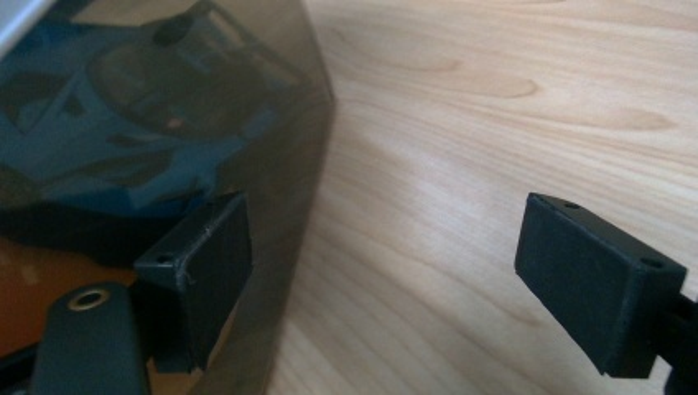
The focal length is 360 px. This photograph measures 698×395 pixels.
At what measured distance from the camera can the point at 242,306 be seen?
0.508 ft

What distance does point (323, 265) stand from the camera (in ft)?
0.501

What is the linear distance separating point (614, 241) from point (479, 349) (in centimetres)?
6.5

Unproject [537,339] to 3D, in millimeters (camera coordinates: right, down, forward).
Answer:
(61, 46, 115)

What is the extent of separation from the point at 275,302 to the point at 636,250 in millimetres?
125

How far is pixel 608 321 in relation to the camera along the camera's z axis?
68mm

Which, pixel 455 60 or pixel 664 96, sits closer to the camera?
pixel 664 96

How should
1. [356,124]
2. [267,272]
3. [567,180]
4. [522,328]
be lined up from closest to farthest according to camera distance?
[522,328], [567,180], [267,272], [356,124]

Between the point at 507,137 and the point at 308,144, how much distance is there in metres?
0.097

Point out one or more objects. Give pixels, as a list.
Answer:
- shiny wall (165, 107)

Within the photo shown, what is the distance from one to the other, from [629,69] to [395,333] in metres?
0.149

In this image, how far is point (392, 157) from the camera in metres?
0.170

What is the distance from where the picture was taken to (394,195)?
159mm

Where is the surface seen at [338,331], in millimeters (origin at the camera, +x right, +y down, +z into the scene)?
(-4, 51, 137)

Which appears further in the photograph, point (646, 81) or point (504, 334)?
point (646, 81)

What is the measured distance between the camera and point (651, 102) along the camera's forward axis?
14.2 centimetres

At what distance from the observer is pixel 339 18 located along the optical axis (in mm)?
244

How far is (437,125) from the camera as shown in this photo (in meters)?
0.171
